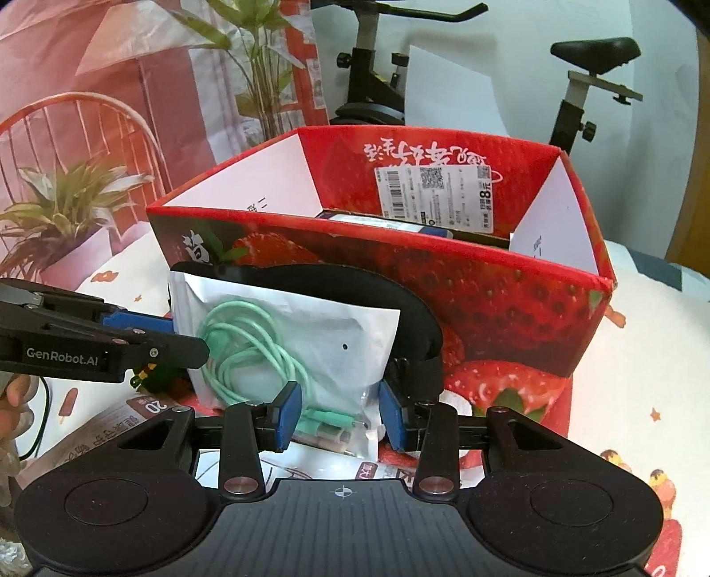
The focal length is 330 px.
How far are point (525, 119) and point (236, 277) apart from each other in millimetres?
1055

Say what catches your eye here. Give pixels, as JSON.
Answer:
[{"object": "printed sachets", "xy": [111, 422]}]

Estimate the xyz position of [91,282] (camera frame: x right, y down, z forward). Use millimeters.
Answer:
(-386, -42, 404)

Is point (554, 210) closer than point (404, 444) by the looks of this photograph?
No

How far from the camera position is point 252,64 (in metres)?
0.541

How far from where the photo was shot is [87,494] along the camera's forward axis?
4.6 cm

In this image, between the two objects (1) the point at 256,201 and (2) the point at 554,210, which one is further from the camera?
(1) the point at 256,201

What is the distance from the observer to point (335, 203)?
15.62 inches

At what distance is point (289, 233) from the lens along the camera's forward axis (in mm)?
160

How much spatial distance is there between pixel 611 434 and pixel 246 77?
0.789 metres

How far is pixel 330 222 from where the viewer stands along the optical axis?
148mm

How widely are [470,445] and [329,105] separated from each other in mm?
1057

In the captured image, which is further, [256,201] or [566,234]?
[256,201]

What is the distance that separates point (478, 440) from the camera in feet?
0.282

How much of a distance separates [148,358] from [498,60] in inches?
45.09

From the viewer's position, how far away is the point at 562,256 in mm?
157

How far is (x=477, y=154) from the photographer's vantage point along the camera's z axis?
27.7 cm

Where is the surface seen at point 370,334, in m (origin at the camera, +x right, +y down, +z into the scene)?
(0.013, 0.011, 0.146)
